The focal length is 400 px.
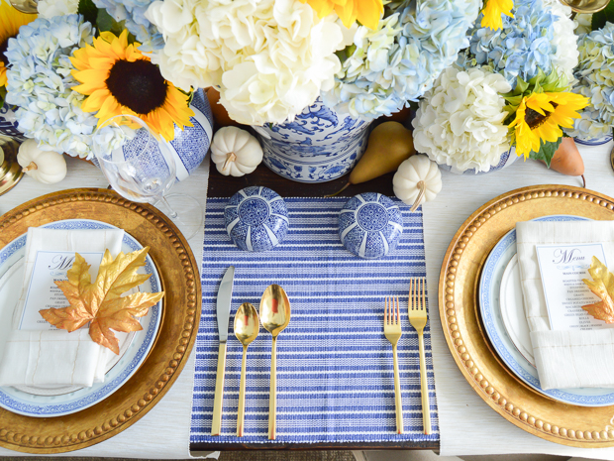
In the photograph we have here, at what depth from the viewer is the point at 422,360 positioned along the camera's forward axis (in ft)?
2.07

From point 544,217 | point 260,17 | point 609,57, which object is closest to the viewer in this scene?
point 260,17

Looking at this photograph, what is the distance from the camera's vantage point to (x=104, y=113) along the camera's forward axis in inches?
22.4

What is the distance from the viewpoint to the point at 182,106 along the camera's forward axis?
1.94 ft

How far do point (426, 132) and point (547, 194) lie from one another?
29 cm

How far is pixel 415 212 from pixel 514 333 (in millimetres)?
267

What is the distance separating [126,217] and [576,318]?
0.79 m

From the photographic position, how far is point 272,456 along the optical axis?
1203 millimetres

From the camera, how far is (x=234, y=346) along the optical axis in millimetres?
670

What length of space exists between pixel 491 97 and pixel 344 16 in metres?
0.30

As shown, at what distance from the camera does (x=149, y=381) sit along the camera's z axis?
625 mm

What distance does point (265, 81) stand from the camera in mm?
380

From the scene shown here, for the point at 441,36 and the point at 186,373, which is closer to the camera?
the point at 441,36

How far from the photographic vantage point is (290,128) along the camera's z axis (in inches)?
22.6

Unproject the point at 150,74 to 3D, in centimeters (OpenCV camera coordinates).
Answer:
(-22, -22, 57)

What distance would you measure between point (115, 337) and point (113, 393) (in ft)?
0.29

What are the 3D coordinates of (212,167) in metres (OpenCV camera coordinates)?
(-0.19, -0.13, 0.80)

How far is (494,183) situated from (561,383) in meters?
0.37

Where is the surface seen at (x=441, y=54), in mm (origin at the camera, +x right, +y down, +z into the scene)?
(145, -190, 421)

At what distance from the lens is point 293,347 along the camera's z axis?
2.20 ft

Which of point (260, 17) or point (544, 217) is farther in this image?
point (544, 217)

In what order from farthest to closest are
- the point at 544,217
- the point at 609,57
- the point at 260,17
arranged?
the point at 544,217 → the point at 609,57 → the point at 260,17

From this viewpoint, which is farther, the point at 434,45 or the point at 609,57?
the point at 609,57
